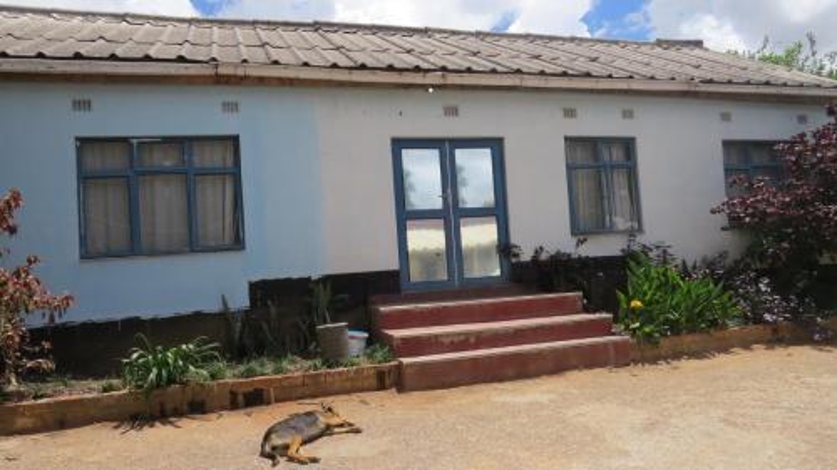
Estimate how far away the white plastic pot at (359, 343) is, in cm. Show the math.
Endpoints: (358, 330), (358, 357)
True span ≈ 29.6 cm
Span in pixels = 357 − 330 = 27 px
Focal length ≈ 640 px
Depth = focal length × true span ÷ span in pixels = 640 × 29.6 ÷ 27 = 701.6 cm
